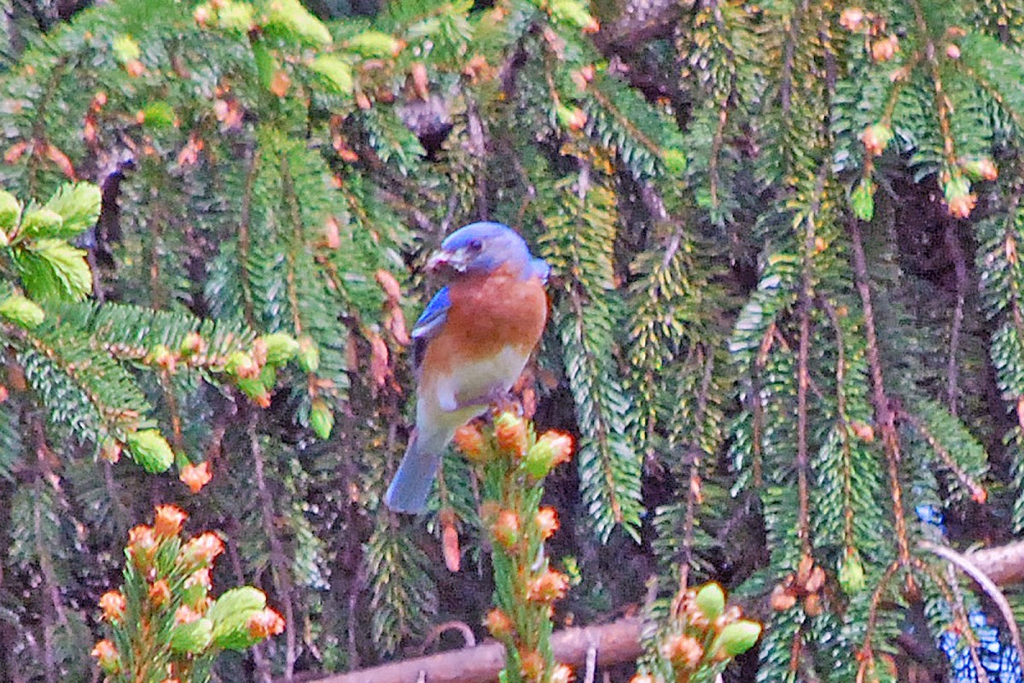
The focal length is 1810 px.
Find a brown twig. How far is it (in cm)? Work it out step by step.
Position in the image: (881, 400)
Opposite edges: (853, 219), (911, 591)
Apparent size = √((911 - 853)² + (591 - 219)²) = 376 px
Physical size ≈ 19.8 cm
Depth = focal length × physical size / apparent size = 1810 × 19.8 / 376 = 95.3 cm
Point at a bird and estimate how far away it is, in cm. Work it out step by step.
Position in the image: (468, 344)
Opposite edges: (406, 512), (511, 230)
Apparent size = √((511 - 406)² + (512 - 230)²) = 301 px
Physical size ≈ 16.8 cm
Depth = focal length × physical size / apparent size = 1810 × 16.8 / 301 = 101.0 cm
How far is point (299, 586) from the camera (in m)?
0.970
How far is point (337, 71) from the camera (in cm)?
85.6
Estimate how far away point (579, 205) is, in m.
0.961
